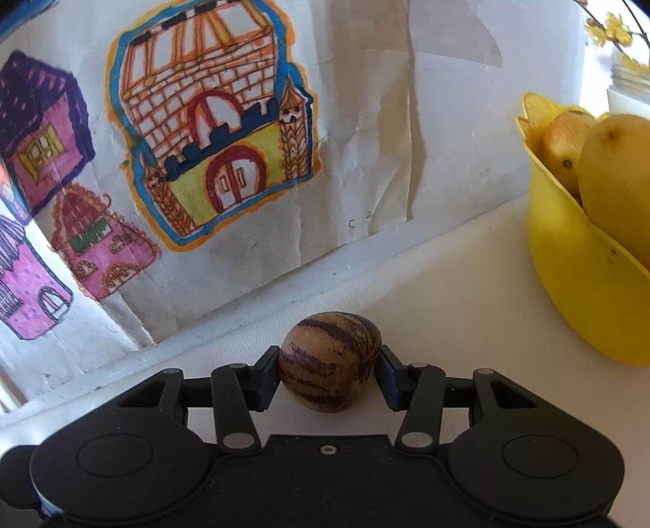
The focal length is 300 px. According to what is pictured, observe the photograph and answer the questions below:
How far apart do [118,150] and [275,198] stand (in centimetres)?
7.5

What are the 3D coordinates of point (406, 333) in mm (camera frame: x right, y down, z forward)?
(45, 31, 172)

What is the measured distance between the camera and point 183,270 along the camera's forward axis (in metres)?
0.136

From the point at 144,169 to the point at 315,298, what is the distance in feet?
0.425

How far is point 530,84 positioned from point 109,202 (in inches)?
10.16

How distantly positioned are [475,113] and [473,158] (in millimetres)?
33

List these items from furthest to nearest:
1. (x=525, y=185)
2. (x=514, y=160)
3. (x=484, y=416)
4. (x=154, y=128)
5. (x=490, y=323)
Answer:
(x=525, y=185), (x=514, y=160), (x=490, y=323), (x=154, y=128), (x=484, y=416)

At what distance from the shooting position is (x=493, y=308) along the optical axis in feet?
0.557

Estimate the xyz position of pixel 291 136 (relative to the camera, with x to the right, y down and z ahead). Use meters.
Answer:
(-0.016, -0.061, 0.118)

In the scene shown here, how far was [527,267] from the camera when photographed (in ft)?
0.594

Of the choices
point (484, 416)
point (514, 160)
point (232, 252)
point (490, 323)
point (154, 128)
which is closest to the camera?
point (484, 416)

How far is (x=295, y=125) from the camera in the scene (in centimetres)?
11.6

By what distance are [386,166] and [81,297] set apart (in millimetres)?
176

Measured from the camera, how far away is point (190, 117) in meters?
0.094

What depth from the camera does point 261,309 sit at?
187 millimetres

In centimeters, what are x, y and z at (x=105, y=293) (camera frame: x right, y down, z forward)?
(-11.0, 0.7, 12.0)

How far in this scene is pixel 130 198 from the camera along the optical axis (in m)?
0.102

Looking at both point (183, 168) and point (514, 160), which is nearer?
point (183, 168)

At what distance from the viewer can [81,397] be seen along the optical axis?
168 millimetres

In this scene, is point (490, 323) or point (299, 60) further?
point (490, 323)

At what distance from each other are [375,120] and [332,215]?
0.056 meters

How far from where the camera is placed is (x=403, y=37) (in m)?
0.105

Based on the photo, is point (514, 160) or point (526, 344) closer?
point (526, 344)
